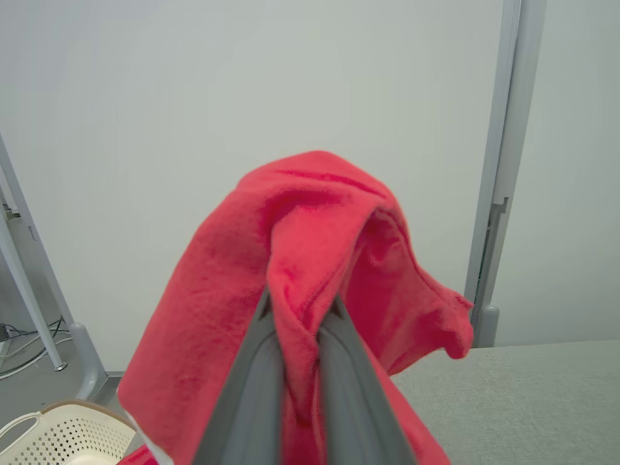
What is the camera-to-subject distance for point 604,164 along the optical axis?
620mm

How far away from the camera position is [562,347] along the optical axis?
1.437 feet

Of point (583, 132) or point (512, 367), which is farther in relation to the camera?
point (583, 132)

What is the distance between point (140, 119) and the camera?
59.6 centimetres

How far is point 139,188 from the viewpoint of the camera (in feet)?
2.110

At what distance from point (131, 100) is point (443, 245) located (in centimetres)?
68.3

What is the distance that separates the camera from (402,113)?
23.47 inches

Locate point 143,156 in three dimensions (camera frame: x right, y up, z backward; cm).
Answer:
(-32.5, 14.9, -62.0)

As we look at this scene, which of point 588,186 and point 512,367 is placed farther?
point 588,186

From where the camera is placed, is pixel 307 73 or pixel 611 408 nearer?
pixel 611 408

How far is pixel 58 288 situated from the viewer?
28.62 inches

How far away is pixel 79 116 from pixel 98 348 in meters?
0.574

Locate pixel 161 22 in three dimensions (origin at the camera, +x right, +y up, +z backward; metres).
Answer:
(-0.252, 0.358, -0.540)

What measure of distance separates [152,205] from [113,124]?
16.4 centimetres

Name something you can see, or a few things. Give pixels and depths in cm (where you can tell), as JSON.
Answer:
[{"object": "cream perforated laundry basket", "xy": [55, 436], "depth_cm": 66.7}, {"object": "red cloth", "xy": [295, 259]}]

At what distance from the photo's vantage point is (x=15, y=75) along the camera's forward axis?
0.563m

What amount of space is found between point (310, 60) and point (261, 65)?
8.5 centimetres

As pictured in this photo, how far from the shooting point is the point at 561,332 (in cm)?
76.6
